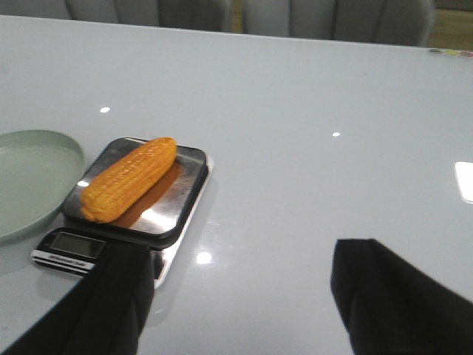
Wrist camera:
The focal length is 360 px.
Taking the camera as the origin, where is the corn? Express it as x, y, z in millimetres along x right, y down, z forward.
(-121, 20, 372)
